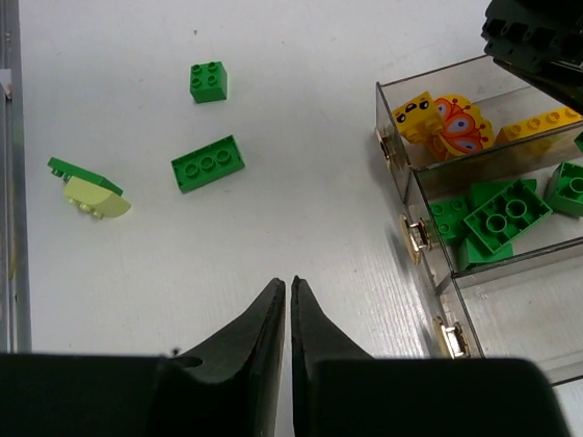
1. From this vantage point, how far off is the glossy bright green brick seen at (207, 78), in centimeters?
39.2 centimetres
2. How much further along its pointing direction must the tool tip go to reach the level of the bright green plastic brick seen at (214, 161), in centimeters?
21.4 centimetres
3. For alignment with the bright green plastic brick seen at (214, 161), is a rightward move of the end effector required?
no
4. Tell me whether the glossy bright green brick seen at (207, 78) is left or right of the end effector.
left
